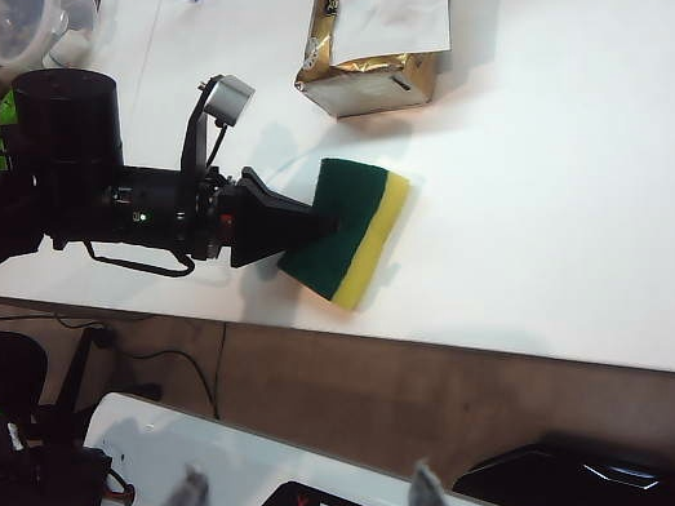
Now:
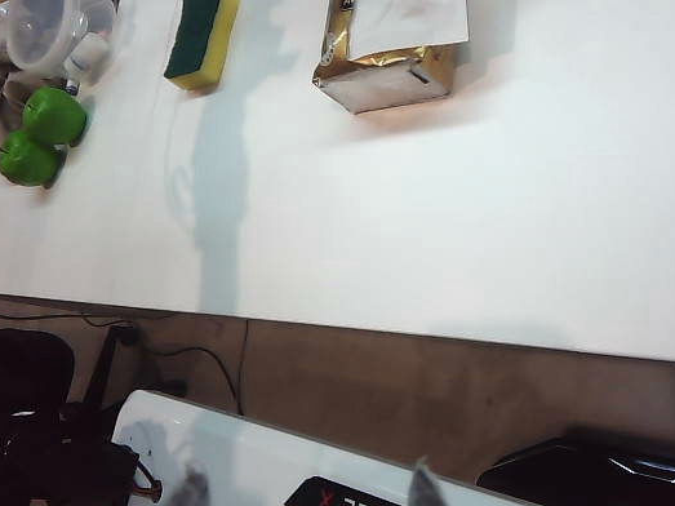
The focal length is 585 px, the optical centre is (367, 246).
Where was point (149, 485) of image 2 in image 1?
[121, 490]
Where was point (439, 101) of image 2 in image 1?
[419, 108]
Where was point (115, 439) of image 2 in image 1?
[87, 442]
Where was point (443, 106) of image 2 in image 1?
[423, 113]
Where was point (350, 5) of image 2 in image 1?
[333, 11]
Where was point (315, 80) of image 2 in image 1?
[297, 84]
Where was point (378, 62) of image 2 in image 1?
[360, 68]
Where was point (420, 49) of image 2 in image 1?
[401, 56]
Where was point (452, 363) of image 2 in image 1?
[430, 368]
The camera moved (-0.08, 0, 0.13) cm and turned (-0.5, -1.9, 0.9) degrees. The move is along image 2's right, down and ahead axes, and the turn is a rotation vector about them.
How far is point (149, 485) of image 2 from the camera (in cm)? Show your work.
Match in image 1: (121, 490)
Lens distortion: small
With the camera's turn undone = (121, 490) rotated by (0.5, 1.9, -0.9) degrees = (148, 484)
Parallax in x = 148 - 149 = -1 px, too small to triangulate
Estimated depth ~ 54.9 cm
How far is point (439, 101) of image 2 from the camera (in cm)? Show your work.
Match in image 1: (419, 108)
Lens distortion: small
With the camera's turn undone = (419, 108) rotated by (0.5, 1.9, -0.9) degrees = (437, 101)
Parallax in x = 437 - 439 = -2 px, too small to triangulate
Estimated depth ~ 43.8 cm
